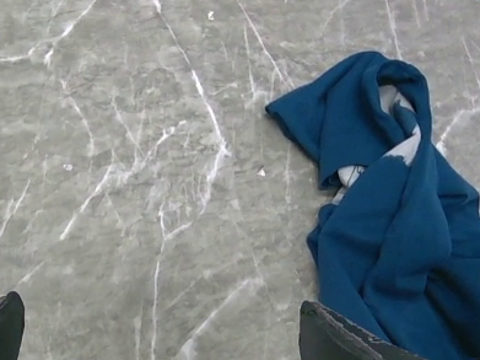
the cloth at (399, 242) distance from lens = 37.7 cm
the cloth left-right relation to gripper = Right
